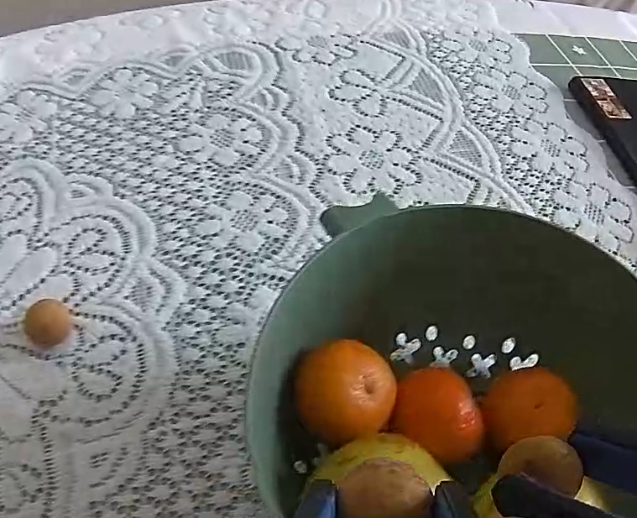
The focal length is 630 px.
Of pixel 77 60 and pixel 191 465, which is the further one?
pixel 77 60

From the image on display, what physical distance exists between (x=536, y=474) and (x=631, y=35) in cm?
57.7

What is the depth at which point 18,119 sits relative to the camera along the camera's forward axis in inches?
15.86

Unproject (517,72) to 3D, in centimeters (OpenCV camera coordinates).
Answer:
(16.1, -16.0, 49.1)

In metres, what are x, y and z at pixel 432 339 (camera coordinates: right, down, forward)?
(0.058, 0.041, 0.317)

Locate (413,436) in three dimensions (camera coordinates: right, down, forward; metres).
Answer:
(0.039, 0.074, 0.252)

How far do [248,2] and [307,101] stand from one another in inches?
5.78

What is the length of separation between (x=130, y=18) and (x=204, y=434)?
36.7 centimetres

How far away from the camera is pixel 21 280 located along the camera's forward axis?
0.32 m

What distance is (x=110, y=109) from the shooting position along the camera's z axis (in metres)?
0.41

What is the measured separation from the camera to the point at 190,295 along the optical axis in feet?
1.08

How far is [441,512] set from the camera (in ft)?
0.43

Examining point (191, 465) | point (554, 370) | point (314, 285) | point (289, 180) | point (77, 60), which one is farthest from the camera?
point (77, 60)

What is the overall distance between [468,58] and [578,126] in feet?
0.35

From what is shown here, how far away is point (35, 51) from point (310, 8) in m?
0.23

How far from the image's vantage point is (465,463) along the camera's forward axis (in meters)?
0.26

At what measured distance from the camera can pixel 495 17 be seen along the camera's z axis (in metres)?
0.55

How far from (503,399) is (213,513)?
0.14 m

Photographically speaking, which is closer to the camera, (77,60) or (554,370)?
(554,370)

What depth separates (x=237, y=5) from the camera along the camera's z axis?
50.6 cm

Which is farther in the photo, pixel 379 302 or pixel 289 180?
pixel 289 180

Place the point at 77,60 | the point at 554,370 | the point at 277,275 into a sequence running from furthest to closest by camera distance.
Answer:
1. the point at 77,60
2. the point at 277,275
3. the point at 554,370

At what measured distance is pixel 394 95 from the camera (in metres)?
0.45
